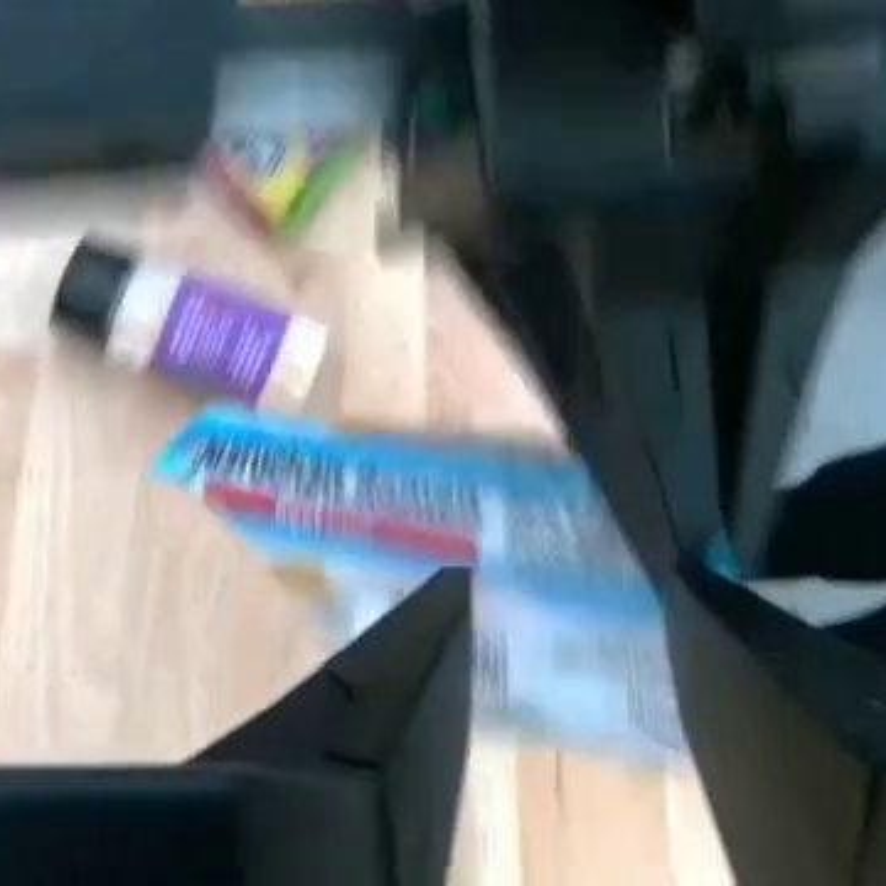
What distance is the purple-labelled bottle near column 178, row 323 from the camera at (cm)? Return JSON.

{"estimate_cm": 34.2}

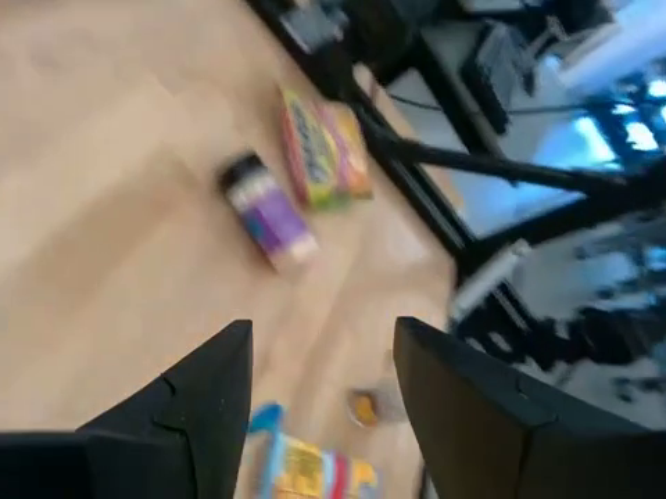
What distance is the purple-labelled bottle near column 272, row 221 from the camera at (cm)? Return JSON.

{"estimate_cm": 40.3}

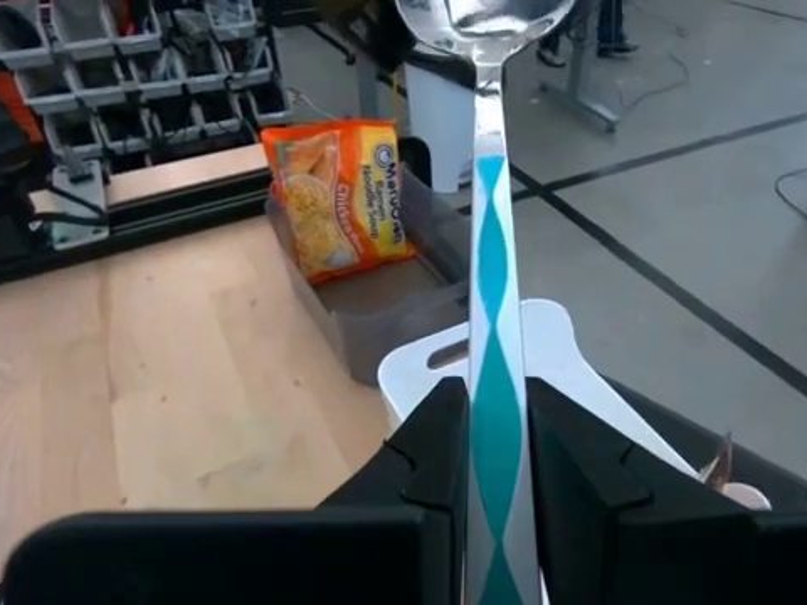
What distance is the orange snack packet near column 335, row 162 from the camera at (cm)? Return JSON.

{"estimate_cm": 46.4}

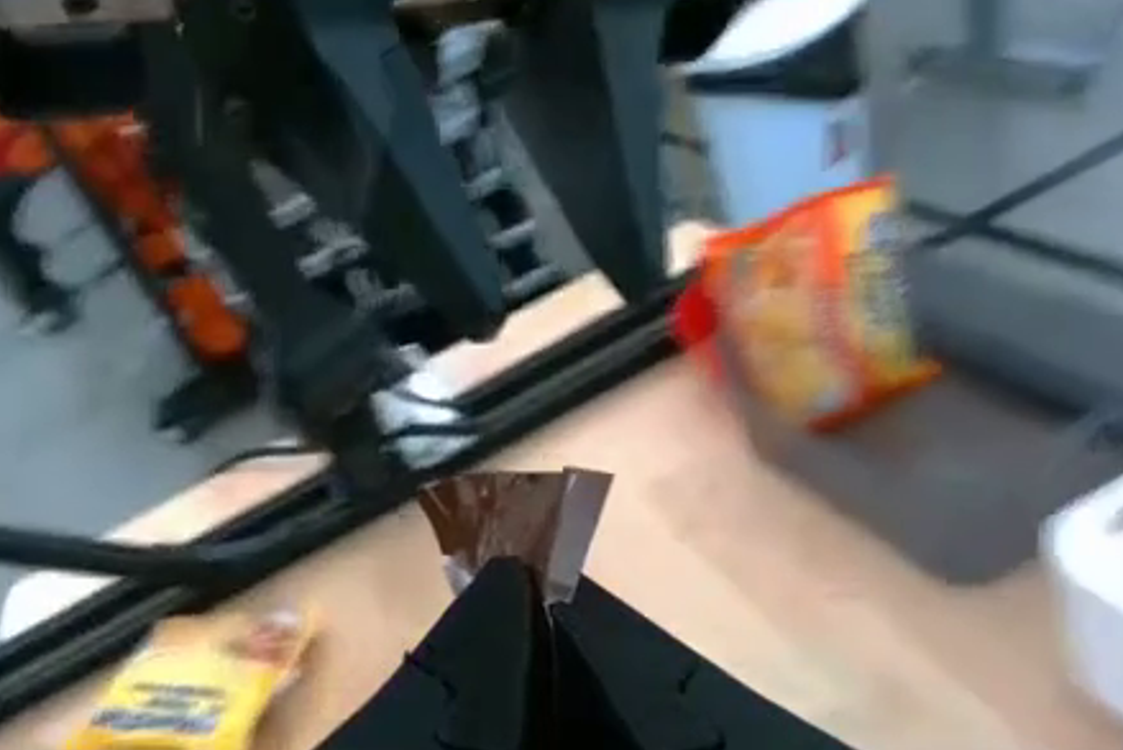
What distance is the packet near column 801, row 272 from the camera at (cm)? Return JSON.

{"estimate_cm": 47.3}

